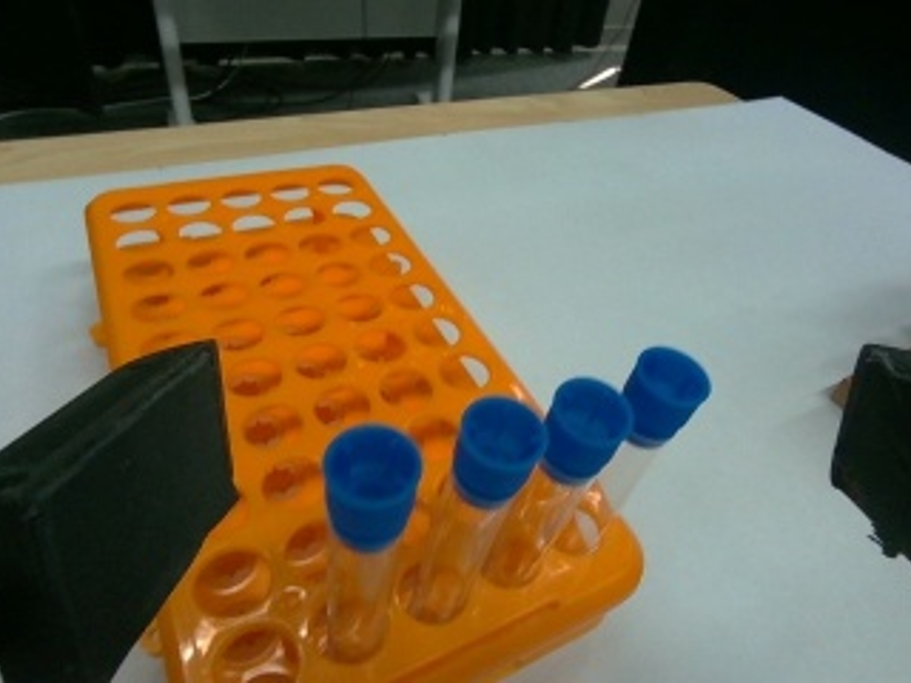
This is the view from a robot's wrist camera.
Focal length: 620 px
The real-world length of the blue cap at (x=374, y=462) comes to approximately 0.021 m.
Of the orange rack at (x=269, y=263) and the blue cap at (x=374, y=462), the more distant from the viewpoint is the orange rack.
